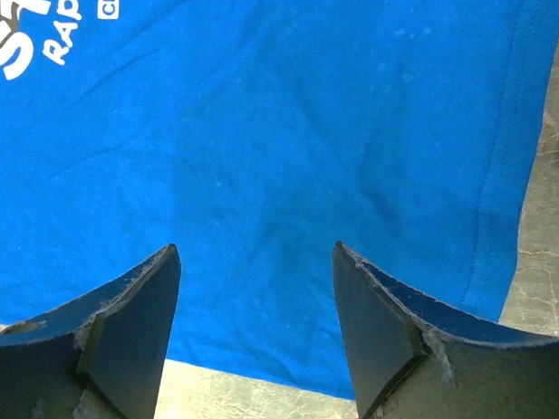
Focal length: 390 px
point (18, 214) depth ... 0.227 m
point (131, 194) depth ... 0.218 m
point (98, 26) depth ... 0.211 m
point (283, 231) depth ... 0.209 m
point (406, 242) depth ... 0.201 m
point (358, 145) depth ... 0.200 m
